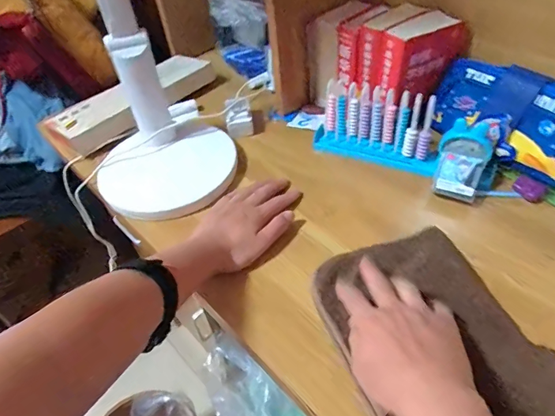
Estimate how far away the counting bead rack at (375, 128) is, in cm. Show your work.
Edge pixels: (314, 133), (438, 162)
Actual size ≈ 17.0 cm
Size in the image = √((438 - 314)² + (162 - 133)²) = 127 px
Focal length ≈ 410 px
Depth = focal length × actual size / size in the image = 410 × 17.0 / 127 = 54.9 cm
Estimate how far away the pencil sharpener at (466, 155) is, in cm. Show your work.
Edge pixels: (483, 120), (459, 200)
Actual size ≈ 10.1 cm
Size in the image = √((483 - 459)² + (200 - 120)²) = 84 px
Depth = focal length × actual size / size in the image = 410 × 10.1 / 84 = 49.3 cm
